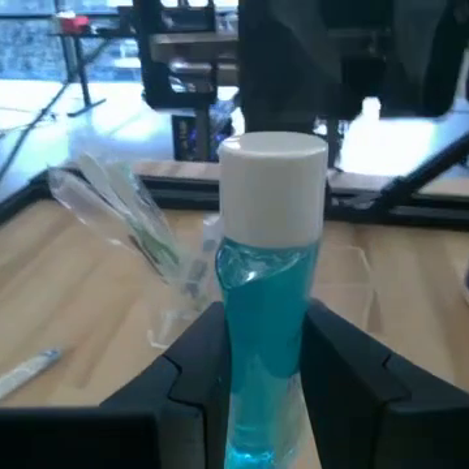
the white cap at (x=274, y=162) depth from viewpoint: 8 centimeters
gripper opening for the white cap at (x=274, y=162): 2 centimeters
